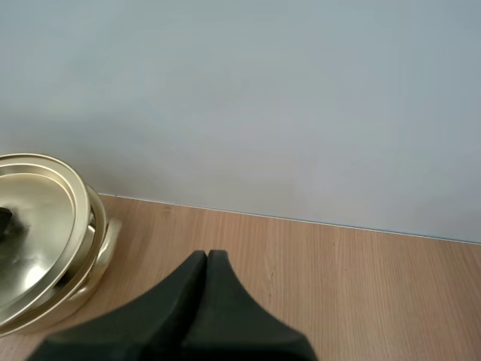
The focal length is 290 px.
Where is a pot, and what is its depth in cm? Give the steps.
Pixel: (69, 247)
Edges: (60, 161), (60, 320)
Size in pixels = 320 − 161 = 159 px
True size ≈ 15.1 cm
Depth = focal length × true size / size in pixels = 290 × 15.1 / 159 = 27.5 cm
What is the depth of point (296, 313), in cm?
30.6
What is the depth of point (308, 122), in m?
0.245
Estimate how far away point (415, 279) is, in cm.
33.0
